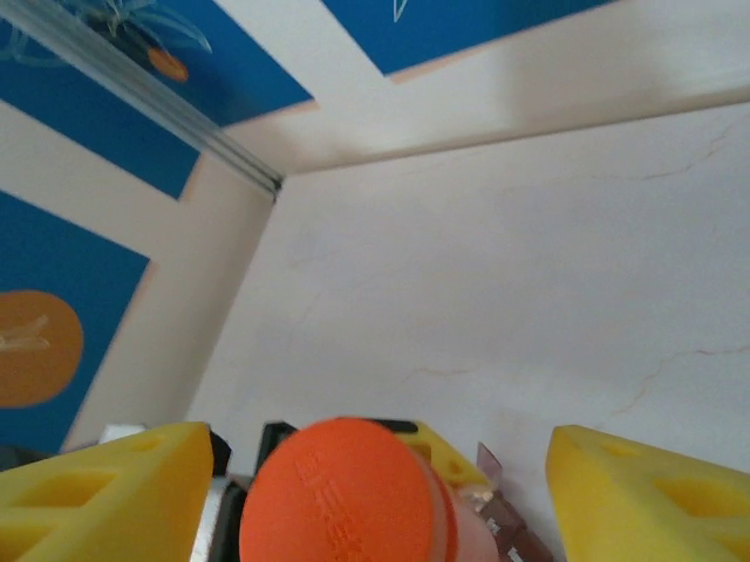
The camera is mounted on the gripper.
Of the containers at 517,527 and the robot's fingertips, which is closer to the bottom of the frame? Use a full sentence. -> The containers at 517,527 is nearer the bottom of the frame than the robot's fingertips.
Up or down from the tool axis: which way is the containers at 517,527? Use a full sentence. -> To aim directly at the containers at 517,527, the end effector must shift, in its own frame, down.
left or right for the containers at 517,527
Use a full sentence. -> The containers at 517,527 lie to the gripper's right.
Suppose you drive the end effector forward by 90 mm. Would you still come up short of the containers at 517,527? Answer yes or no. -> yes
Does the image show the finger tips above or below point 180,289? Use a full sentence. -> In the image, the finger tips are below point 180,289.
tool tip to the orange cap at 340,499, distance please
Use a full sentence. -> The gap between the jaw tips and the orange cap at 340,499 is about 24 mm.
